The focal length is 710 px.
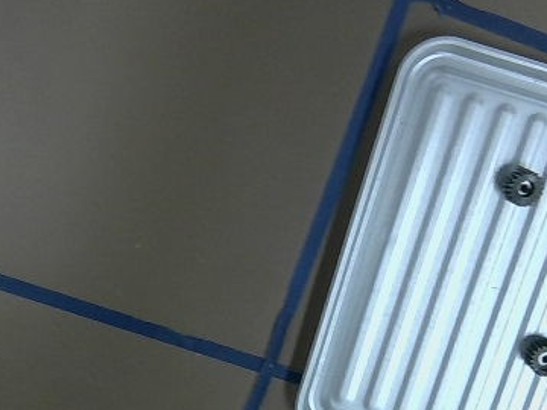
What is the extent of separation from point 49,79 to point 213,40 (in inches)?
3.89

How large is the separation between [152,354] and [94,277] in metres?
0.061

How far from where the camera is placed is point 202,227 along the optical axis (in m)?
0.438

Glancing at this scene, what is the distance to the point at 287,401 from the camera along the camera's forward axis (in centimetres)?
45.3

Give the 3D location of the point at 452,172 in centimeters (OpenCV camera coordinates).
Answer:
(10.9, -2.0, 42.7)

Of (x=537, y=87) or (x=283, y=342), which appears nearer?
(x=537, y=87)

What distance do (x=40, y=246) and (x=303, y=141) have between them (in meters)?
0.174

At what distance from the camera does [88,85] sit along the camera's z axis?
428 mm

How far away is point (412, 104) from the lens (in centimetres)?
42.1

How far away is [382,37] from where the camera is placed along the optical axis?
419 millimetres

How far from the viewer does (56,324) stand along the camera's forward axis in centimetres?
45.0

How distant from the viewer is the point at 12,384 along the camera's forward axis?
457mm

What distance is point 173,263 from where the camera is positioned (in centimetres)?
44.2

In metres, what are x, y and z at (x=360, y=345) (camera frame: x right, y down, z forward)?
(0.056, 0.090, 0.445)

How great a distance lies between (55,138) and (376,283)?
0.213 m

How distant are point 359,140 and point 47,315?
22.3 cm

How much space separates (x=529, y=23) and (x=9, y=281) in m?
0.352

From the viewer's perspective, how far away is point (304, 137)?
0.429 metres

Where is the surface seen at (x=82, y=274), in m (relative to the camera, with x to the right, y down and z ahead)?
(-0.118, 0.043, 0.445)

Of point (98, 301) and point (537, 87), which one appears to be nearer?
point (537, 87)
